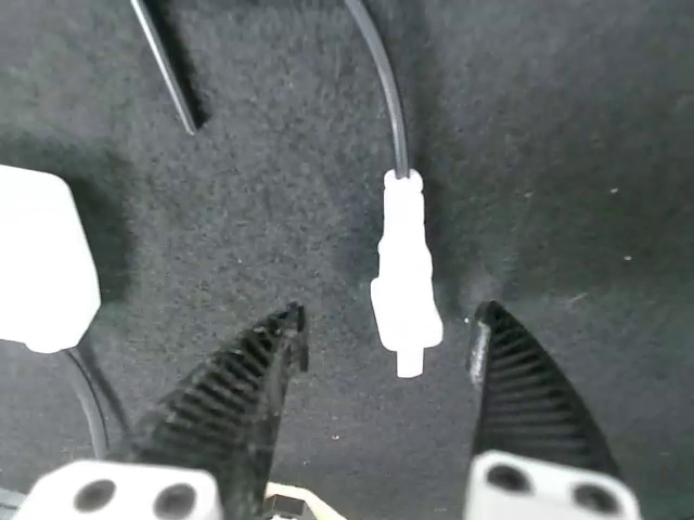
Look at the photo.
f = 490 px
the white plug at (403, 282) distance from the white socket block at (38, 261)	88 mm
farther item, the white socket block at (38, 261) vs point (480, 103)	the white socket block at (38, 261)
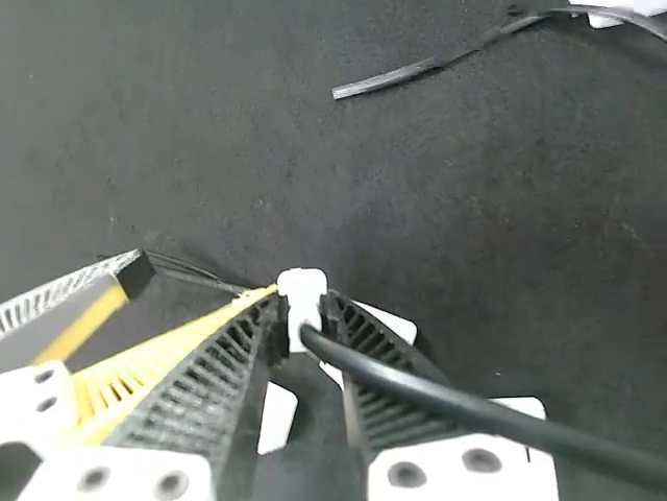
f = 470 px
the white two-prong plug at (300, 290) distance from point (168, 17)	299 mm
farther item, the white two-prong plug at (300, 290) vs point (392, 197)	point (392, 197)
